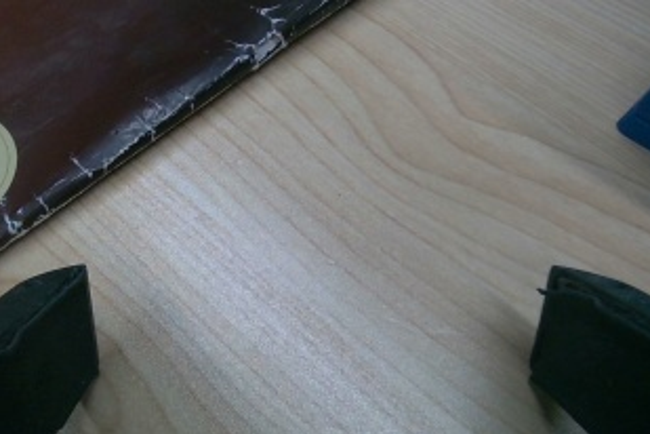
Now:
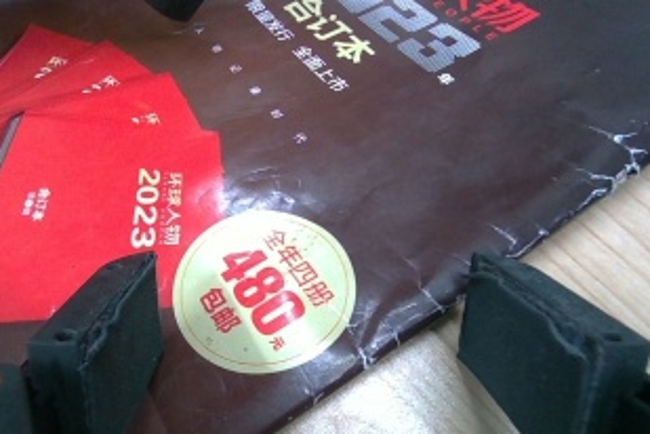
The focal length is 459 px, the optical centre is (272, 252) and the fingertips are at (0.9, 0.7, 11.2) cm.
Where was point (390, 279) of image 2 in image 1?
[48, 155]
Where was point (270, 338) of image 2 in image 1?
out of view
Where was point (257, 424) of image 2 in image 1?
out of view
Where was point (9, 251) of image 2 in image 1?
out of view
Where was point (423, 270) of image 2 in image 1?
[79, 143]
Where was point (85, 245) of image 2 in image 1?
out of view
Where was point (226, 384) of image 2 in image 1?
out of view
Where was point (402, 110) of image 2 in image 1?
[91, 9]
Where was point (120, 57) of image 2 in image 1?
out of view
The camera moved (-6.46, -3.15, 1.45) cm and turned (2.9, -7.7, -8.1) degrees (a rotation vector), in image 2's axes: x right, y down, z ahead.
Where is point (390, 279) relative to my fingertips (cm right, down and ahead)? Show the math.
Match in image 1: (48, 155)
Lens distortion: small
Without the rotation = (48, 155) rotated by (-2.9, 7.7, 8.1) degrees = (135, 159)
Disparity in x = 135 - 390 = -255 px
Pixels from centre = 135 - 272 = -137 px
Depth = (focal length * move right - pixels from centre * move ahead) / disparity = (459 * (-6.46) - (-137) * 1.45) / (-255) = (-2965.14 - (-198.65)) / (-255) = -2766.49 / (-255) = 10.8 cm
Right of the camera = (x - centre x) * depth / focal length = (390 - 272) * 10.8 / 459 = 2.8 cm
Down from the camera = (y - centre y) * depth / focal length = (279 - 252) * 10.8 / 459 = 0.6 cm
From the fingertips = (right, down, depth) - fingertips = (2.8, 0.6, 10.8) - (0.9, 0.7, 11.2) = (1.9, -0.1, -0.4) cm
Is that point where the fingertips would close? yes
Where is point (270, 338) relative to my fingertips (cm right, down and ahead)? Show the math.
Match in image 1: out of view, so can't triangulate
Depth: about 10.1 cm
Right of the camera = (x - centre x) * depth / focal length = (270 - 272) * 10.1 / 459 = 0.0 cm
Down from the camera = (y - centre y) * depth / focal length = (338 - 252) * 10.1 / 459 = 1.9 cm
From the fingertips = (right, down, depth) - fingertips = (0.0, 1.9, 10.1) - (0.9, 0.7, 11.2) = (-0.9, 1.2, -1.1) cm
Is that point where the fingertips would close? yes
